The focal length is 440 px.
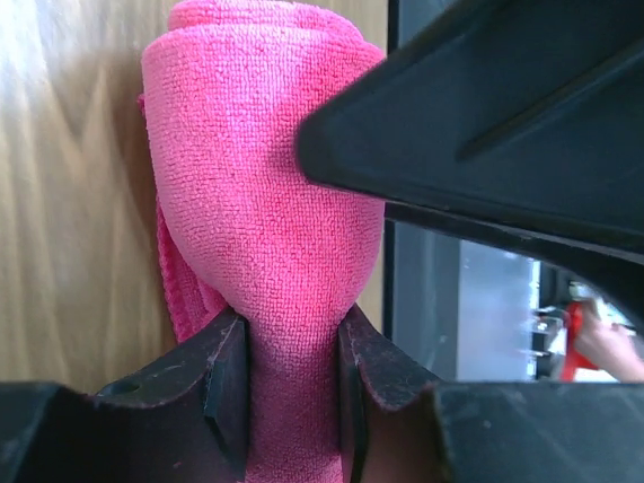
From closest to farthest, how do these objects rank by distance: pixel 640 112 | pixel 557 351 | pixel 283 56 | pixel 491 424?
pixel 491 424, pixel 640 112, pixel 283 56, pixel 557 351

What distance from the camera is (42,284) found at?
107 mm

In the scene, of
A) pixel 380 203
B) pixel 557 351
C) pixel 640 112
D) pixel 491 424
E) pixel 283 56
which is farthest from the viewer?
pixel 557 351

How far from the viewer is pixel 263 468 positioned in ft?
0.38

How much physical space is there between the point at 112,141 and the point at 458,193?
0.312 feet

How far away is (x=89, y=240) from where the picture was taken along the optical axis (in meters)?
0.12

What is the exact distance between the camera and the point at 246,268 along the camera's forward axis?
4.23 inches

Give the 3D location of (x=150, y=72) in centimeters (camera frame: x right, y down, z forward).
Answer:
(-4.1, -4.0, 10.5)

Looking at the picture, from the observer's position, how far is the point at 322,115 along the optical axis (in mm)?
88

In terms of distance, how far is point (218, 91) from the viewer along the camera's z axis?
3.86 inches

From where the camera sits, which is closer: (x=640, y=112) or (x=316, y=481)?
(x=640, y=112)

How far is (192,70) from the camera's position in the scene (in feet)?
0.32

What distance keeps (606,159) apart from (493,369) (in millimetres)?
490

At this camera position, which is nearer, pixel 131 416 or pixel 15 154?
pixel 131 416

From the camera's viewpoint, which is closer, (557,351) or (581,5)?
(581,5)

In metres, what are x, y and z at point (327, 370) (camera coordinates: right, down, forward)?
(0.001, 0.034, 0.115)

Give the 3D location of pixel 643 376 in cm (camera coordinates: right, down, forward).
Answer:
(60.2, 25.2, 82.4)

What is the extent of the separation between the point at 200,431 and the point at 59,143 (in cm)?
8.4

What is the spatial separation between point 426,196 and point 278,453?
0.08 meters

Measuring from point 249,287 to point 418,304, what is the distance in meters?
0.23

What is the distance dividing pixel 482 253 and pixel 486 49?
0.40m

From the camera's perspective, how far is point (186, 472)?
0.210 ft

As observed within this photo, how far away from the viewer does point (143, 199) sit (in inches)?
5.15
